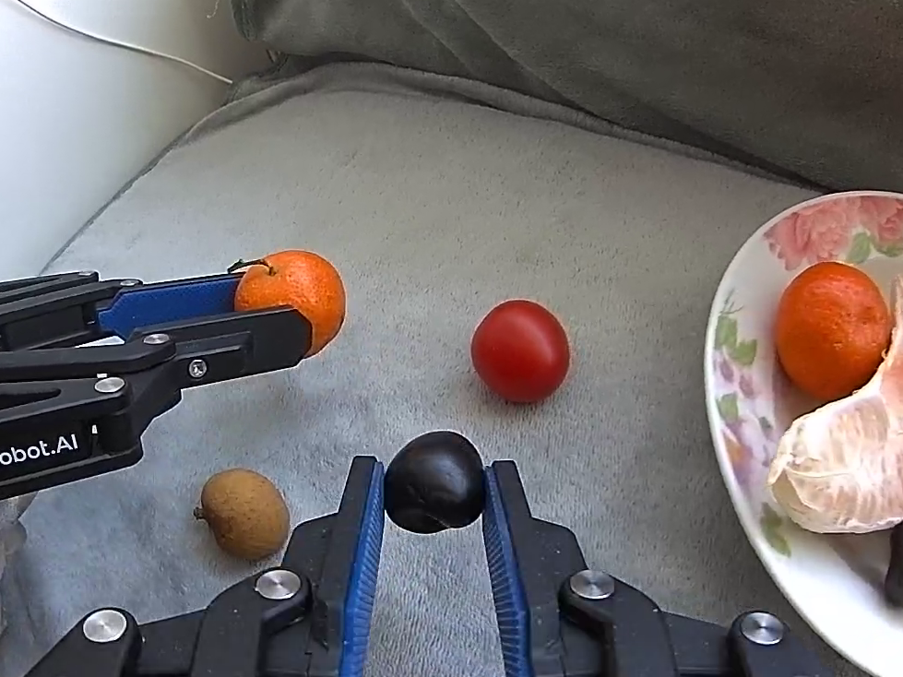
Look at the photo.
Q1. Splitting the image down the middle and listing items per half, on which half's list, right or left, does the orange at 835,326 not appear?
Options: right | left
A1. left

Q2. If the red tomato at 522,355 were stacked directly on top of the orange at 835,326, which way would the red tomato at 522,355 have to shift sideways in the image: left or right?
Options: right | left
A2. right

